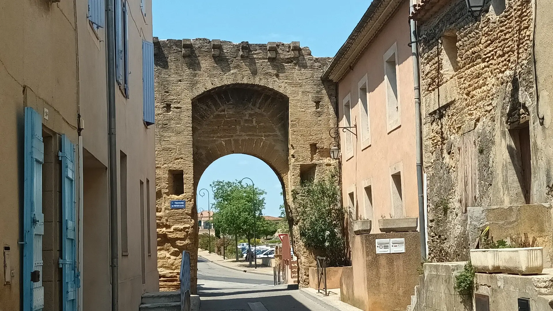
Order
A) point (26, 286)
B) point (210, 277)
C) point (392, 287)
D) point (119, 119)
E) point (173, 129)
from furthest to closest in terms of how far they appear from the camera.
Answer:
point (210, 277)
point (173, 129)
point (392, 287)
point (119, 119)
point (26, 286)

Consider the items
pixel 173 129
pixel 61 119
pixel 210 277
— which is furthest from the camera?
pixel 210 277

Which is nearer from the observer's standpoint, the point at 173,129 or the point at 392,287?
the point at 392,287

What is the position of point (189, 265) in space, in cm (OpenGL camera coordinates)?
(-152, -193, -1159)

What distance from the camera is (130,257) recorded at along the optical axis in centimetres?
1009

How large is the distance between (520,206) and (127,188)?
19.0 ft

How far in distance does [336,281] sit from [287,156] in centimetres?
470

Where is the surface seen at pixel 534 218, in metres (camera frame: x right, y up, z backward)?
(2.66, -0.65, -6.85)

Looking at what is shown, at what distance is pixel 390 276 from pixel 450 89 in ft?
11.4

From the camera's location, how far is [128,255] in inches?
381

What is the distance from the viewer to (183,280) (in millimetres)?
9898

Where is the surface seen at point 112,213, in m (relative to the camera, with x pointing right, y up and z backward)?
(-2.07, -0.73, -8.38)

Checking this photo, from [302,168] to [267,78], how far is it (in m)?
2.84

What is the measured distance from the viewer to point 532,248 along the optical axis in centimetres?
579

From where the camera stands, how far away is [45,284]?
5414 mm

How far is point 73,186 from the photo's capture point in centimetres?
592

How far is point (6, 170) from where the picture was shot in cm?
424

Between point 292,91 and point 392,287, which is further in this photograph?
point 292,91

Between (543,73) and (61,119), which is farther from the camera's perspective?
(543,73)

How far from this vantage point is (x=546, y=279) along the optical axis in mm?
5516

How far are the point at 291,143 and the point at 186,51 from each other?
4049 millimetres

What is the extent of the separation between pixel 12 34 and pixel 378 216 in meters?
11.7

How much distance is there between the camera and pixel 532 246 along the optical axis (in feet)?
22.2
